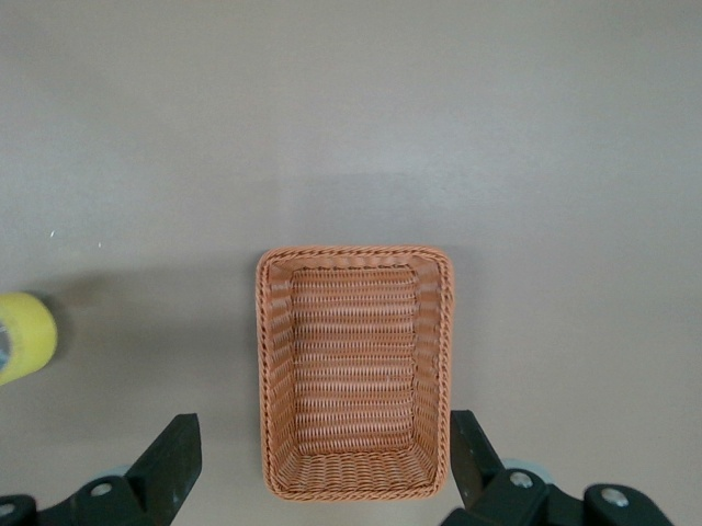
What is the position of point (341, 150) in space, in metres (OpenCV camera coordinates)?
(-0.016, -0.150, 0.557)

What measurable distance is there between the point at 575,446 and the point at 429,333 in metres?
0.289

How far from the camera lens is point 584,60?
0.544 meters

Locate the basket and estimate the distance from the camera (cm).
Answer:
(353, 252), 52.6 cm

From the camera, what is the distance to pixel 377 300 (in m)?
0.577

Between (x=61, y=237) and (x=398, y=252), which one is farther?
(x=61, y=237)

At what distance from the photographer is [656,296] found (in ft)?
1.919

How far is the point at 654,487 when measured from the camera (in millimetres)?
621

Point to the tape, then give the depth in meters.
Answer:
(23, 335), 0.508 meters

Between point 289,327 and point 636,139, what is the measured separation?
0.526 metres

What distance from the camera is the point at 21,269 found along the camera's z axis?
572mm

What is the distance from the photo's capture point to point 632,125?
21.85 inches

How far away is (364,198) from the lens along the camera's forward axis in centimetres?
56.6

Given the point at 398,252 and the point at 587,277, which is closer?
the point at 398,252

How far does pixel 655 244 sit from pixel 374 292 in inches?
15.36

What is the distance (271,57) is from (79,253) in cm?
36.7

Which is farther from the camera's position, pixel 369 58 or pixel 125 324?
pixel 125 324

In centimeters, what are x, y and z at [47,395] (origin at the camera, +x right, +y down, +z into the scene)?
(-43.2, 18.4, 59.3)

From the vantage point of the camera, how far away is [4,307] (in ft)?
1.676
